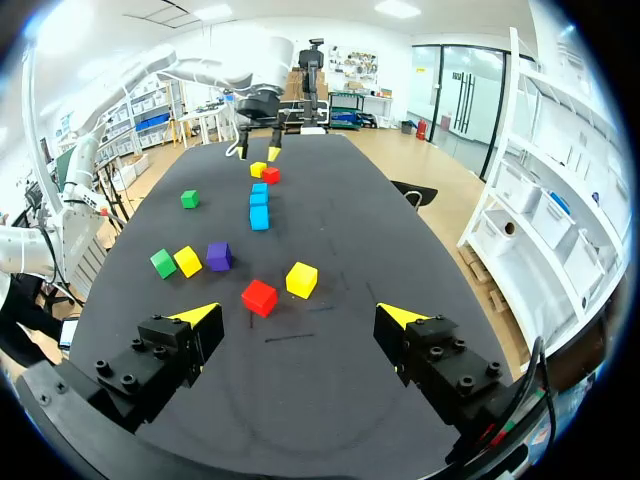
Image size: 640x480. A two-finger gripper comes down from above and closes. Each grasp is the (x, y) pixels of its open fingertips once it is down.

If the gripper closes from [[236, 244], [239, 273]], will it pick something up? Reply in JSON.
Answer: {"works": false, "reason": "slips"}

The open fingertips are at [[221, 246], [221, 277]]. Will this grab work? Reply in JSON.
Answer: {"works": true}

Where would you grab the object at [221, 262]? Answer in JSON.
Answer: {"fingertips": [[205, 262], [237, 259]]}

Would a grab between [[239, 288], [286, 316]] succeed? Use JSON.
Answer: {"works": true}

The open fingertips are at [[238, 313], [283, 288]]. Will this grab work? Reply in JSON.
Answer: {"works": true}

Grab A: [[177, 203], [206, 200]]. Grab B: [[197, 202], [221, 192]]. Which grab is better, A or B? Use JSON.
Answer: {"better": "A", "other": "finger_hits_object"}

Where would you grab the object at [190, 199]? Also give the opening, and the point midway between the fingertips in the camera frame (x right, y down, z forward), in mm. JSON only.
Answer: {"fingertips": [[179, 207], [203, 197]], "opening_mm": 61, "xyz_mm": [-261, -70, 427]}

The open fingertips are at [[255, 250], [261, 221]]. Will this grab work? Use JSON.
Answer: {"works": false, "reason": "finger_hits_object"}

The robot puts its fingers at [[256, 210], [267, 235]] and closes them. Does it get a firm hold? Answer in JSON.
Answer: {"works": true}

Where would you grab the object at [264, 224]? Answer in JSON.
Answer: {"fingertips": [[246, 222], [275, 221]]}

